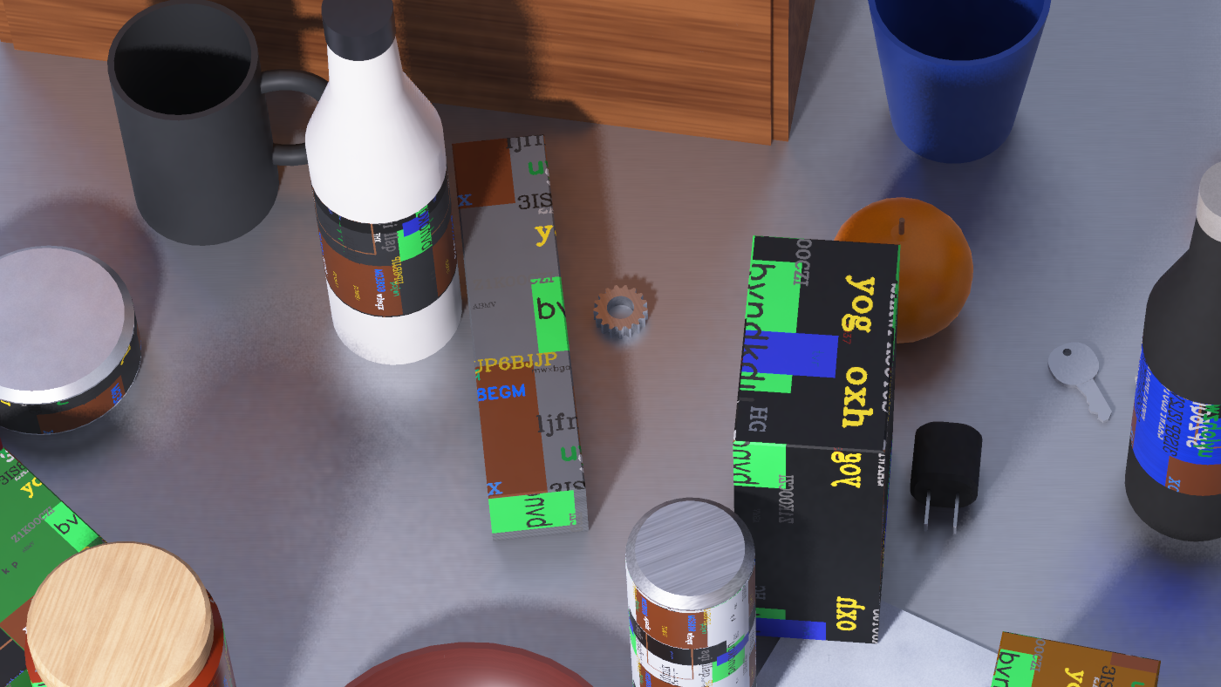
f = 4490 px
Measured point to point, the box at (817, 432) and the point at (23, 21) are 0.51 m apart.
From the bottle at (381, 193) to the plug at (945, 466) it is 0.28 m.
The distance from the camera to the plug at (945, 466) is 1.98 m.
